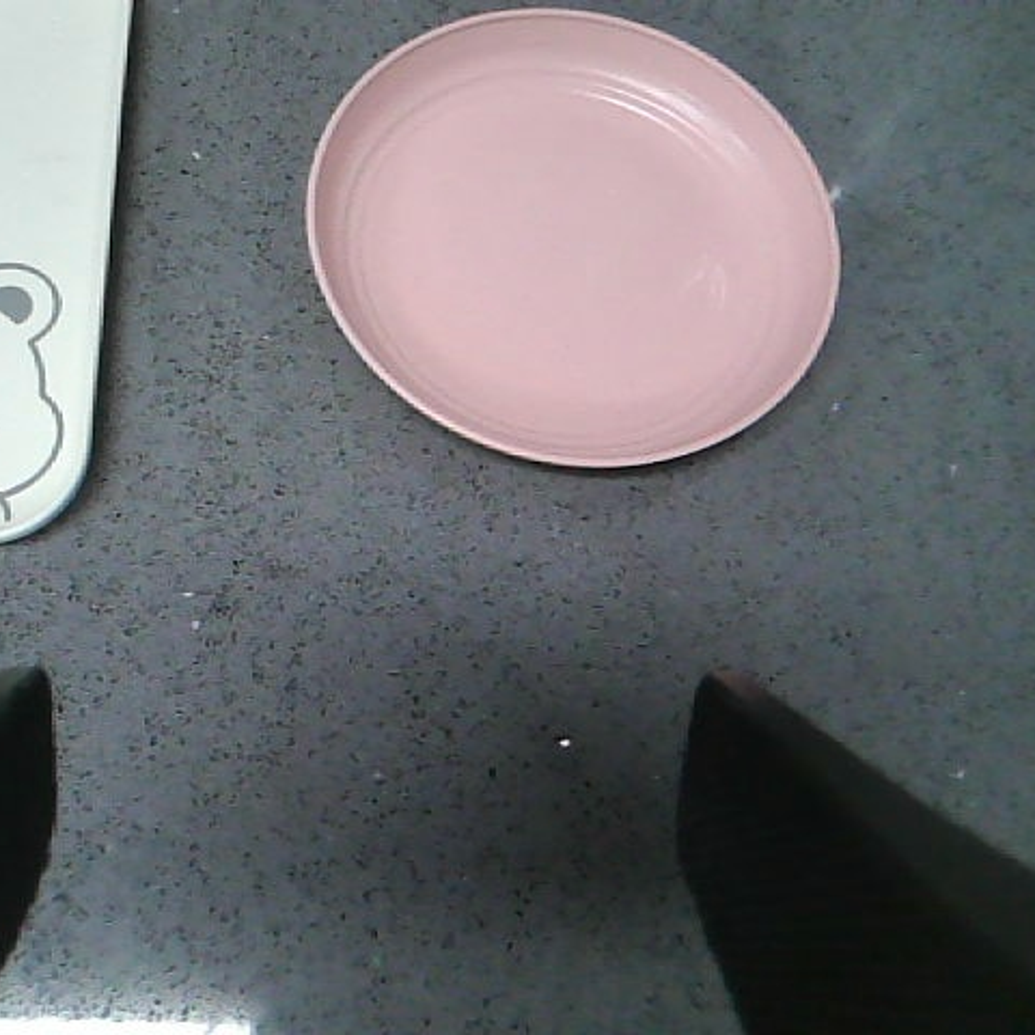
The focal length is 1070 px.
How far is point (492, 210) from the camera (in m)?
0.426
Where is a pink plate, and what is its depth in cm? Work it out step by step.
Pixel: (574, 238)
Endpoints: (309, 239), (835, 239)
Size in the image = 835 − 309 = 526 px
Actual size ≈ 19.7 cm
Distance from the camera = focal length × actual size ÷ size in the image = 1070 × 19.7 ÷ 526 = 40.1 cm
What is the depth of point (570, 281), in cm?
41.7
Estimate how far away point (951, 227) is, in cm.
44.7
